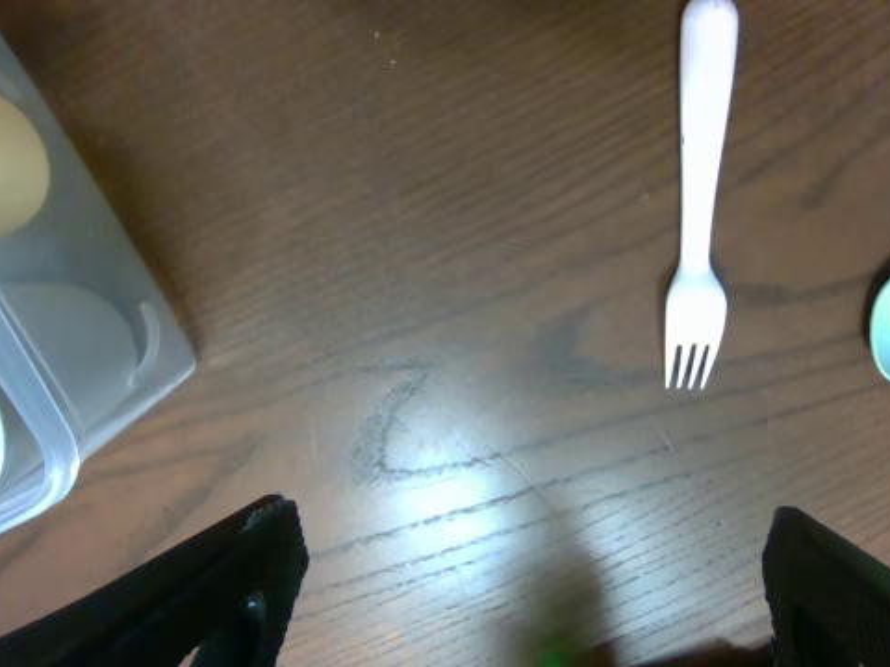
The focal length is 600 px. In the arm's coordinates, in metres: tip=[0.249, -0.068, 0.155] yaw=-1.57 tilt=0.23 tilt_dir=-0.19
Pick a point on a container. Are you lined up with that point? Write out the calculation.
Container: at (62, 345)
Where the gripper would land: (509, 333)
Offset right in the picture ≈ -0.142 m
Offset up in the picture ≈ 0.009 m
Picture right, in the arm's axes = (cos(yaw), sin(yaw)) = (cos(-1.57), sin(-1.57)) = (0.001, -1.000)
Picture up, in the arm's axes = (-sin(yaw), cos(yaw)) = (1.000, 0.001)
Move = offset right · picture right + offset up · picture up = -0.142 · (0.001, -1.000) + 0.009 · (1.000, 0.001) = (0.009, 0.142) m
Target = tip + move = (0.249, -0.068) + (0.009, 0.142) = (0.258, 0.074) m
Distance to move = √(0.009² + 0.142²) = 0.142 m
Lined up (within 0.02 m)? 0.142 ≥ 0.02, so no
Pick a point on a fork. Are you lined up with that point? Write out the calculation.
Fork: at (698, 299)
Where the gripper would land: (509, 333)
Offset right in the picture ≈ 0.078 m
Offset up in the picture ≈ 0.017 m
Picture right, in the arm's axes = (cos(yaw), sin(yaw)) = (cos(-1.57), sin(-1.57)) = (0.001, -1.000)
Picture up, in the arm's axes = (-sin(yaw), cos(yaw)) = (1.000, 0.001)
Move = offset right · picture right + offset up · picture up = 0.078 · (0.001, -1.000) + 0.017 · (1.000, 0.001) = (0.017, -0.078) m
Target = tip + move = (0.249, -0.068) + (0.017, -0.078) = (0.266, -0.146) m
Distance to move = √(0.017² + (-0.078)²) = 0.080 m
Lined up (within 0.02 m)? 0.080 ≥ 0.02, so no
